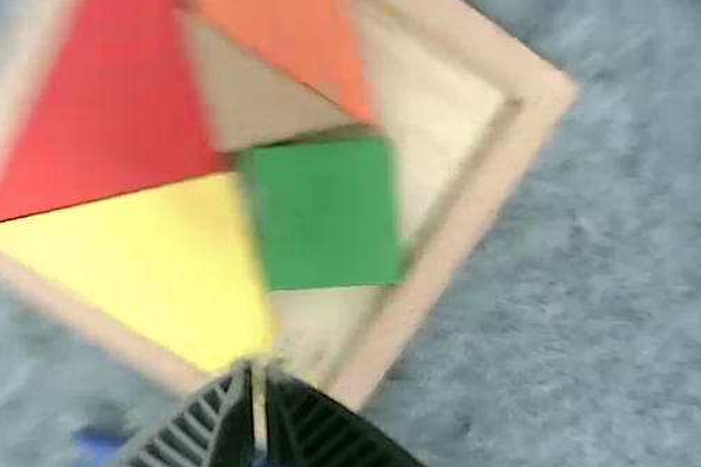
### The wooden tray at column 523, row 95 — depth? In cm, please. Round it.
The camera is 14 cm from the wooden tray at column 523, row 95.

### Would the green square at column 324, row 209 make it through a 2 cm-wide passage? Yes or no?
No.

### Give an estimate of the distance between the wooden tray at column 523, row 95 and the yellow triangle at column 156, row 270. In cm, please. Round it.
Around 9 cm, point to point.

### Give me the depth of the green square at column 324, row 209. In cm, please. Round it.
I'd estimate 14 cm.

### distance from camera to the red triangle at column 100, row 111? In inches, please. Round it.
Its depth is about 6 in.

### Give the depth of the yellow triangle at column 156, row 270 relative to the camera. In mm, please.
About 150 mm.

